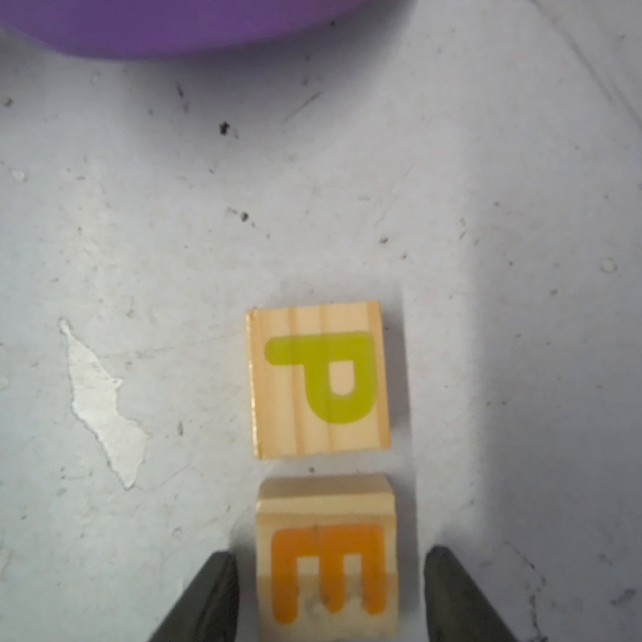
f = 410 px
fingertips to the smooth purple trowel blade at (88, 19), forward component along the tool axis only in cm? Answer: 2.5 cm
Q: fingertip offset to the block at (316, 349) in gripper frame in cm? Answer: left 0.3 cm; up 4.7 cm; forward 1.5 cm
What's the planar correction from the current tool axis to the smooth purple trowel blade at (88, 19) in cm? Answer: left 4.3 cm; up 10.3 cm
